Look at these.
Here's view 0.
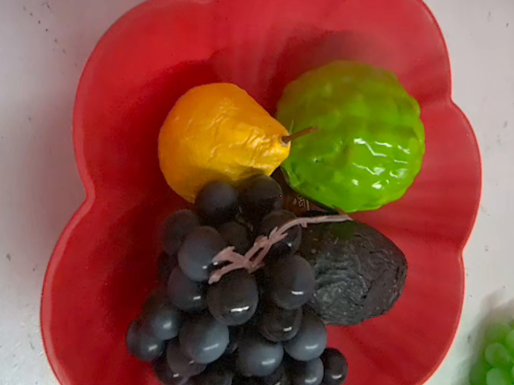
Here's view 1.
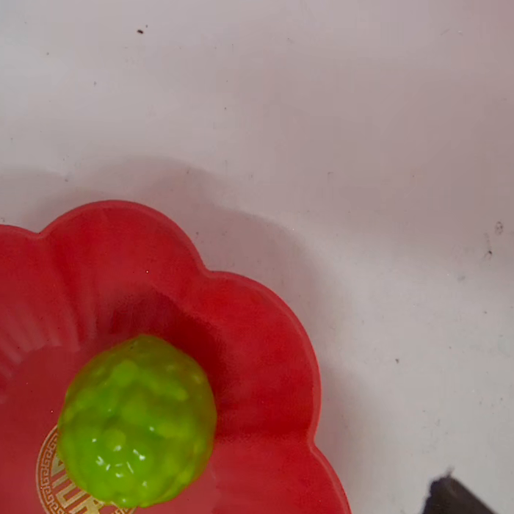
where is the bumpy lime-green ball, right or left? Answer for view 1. Left
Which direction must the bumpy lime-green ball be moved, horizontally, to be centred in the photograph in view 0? Left
